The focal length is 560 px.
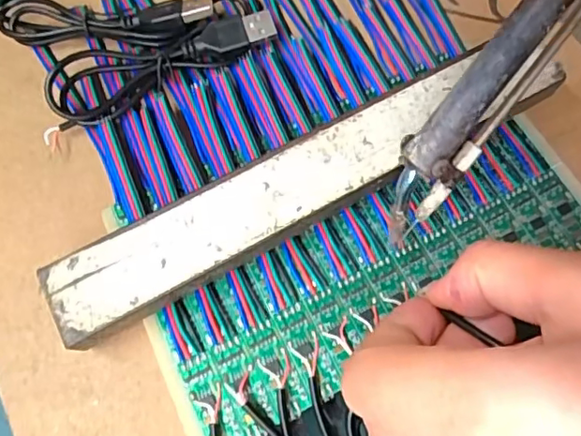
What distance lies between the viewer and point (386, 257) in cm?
20.4

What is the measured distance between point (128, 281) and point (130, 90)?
0.270 feet

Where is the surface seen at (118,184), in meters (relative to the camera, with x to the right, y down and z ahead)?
(-0.065, -0.013, 0.218)

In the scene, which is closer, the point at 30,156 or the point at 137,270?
the point at 137,270

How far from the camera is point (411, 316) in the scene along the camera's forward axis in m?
0.18

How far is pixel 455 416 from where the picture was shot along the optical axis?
125mm

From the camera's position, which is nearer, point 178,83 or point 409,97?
point 409,97

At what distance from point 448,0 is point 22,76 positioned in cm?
18.7

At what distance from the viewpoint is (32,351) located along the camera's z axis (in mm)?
203

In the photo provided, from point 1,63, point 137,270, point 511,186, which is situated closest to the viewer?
point 137,270

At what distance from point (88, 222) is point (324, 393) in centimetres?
10.7

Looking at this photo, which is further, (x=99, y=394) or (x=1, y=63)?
(x=1, y=63)

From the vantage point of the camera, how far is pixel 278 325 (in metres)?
0.20

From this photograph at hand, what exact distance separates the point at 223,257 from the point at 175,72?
3.38 inches

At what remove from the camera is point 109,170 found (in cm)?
22.0

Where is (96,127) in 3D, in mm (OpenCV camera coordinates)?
(-76, -36, 223)

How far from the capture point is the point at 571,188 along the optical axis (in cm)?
20.8

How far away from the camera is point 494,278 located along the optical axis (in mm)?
163

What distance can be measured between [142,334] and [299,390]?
5.8 cm

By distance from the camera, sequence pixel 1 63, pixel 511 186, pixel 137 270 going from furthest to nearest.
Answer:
pixel 1 63 → pixel 511 186 → pixel 137 270

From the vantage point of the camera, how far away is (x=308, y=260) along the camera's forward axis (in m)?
0.20

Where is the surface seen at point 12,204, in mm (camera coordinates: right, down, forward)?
(-106, -6, 221)

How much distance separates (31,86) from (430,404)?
0.663ft
